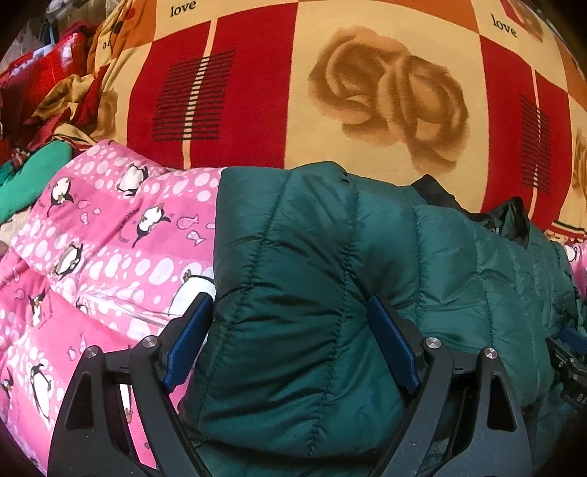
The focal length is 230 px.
- Is the surface at [357, 56] at less than 39 centimetres from the camera?
A) No B) Yes
- B)
- Is the surface at [283, 365] at less than 10 centimetres from the camera?
A) Yes B) No
- A)
- Is the surface at [405, 240] at less than 5.2 centimetres from the camera?
A) Yes B) No
- B)
- Is the surface at [473, 260] at less than 4.6 centimetres from the camera?
A) Yes B) No
- B)
- Is the surface at [339, 53] at less than 8.9 centimetres from the camera?
A) No B) Yes
- A)
- Is the surface at [423, 317] at less than 4.6 centimetres from the camera?
A) No B) Yes
- A)
